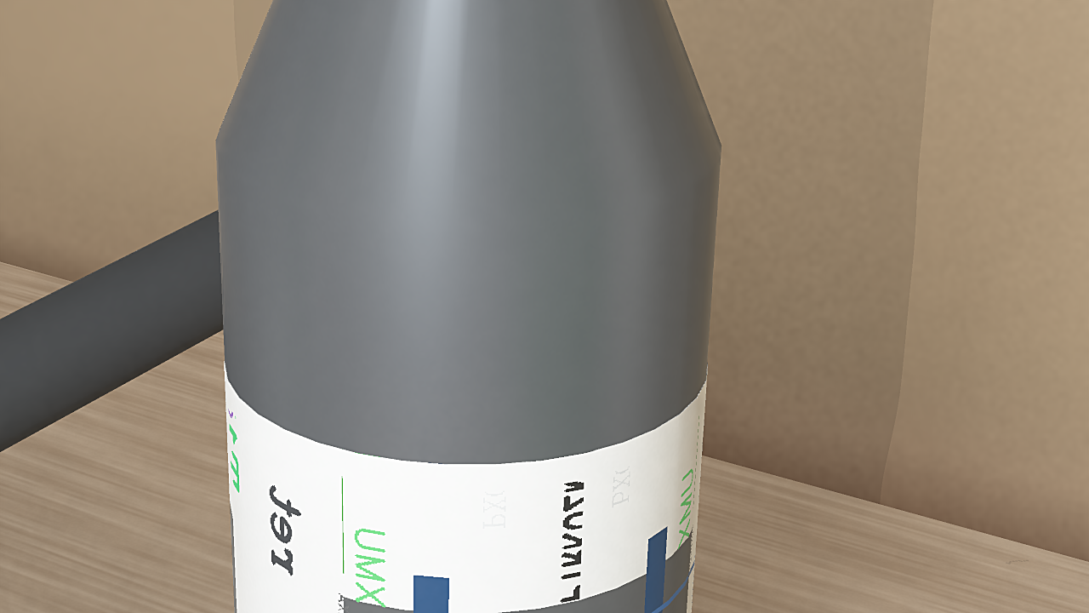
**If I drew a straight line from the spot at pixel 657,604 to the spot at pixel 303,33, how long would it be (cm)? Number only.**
10.2

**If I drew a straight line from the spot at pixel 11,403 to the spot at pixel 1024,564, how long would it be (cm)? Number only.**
31.4

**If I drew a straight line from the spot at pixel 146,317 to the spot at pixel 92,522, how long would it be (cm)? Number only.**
20.9

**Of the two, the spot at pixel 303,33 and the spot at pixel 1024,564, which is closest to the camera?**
spot at pixel 303,33

